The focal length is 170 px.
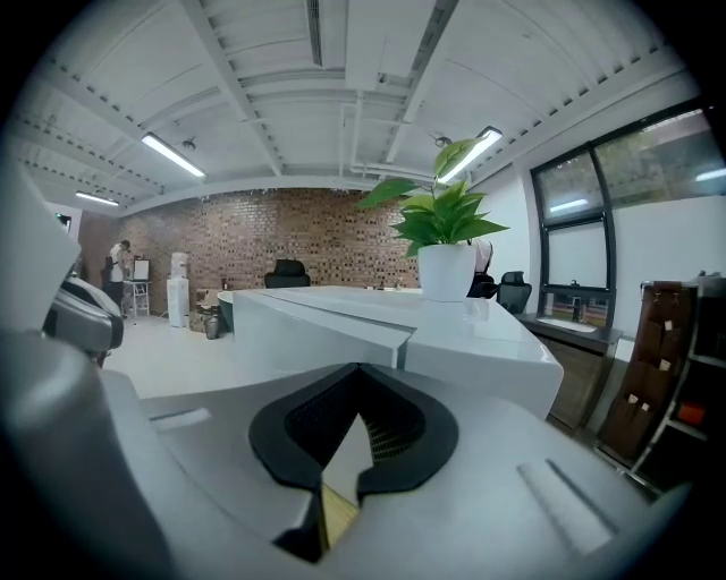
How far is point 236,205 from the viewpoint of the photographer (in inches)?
98.74

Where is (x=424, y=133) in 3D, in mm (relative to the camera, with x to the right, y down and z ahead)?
(812, -2002, 1725)

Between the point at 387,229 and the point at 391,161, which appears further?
the point at 387,229

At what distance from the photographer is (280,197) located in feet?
8.530

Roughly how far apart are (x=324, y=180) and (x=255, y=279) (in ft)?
6.719

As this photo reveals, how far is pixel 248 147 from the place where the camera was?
190.9 cm

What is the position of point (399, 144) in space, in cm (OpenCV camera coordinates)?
(48.3, -184.2, 182.9)

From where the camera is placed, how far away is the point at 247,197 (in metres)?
2.527

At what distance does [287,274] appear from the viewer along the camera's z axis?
5.509 feet

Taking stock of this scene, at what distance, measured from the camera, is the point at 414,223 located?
0.255 m

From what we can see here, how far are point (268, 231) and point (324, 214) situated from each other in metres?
1.005

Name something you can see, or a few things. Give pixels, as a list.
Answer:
- tall windows [613,192]

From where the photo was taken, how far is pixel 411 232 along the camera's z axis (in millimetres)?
261

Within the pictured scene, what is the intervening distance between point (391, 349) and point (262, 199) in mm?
3399

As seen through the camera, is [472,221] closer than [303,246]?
Yes

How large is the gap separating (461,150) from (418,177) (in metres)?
2.906

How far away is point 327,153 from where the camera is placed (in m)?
2.304
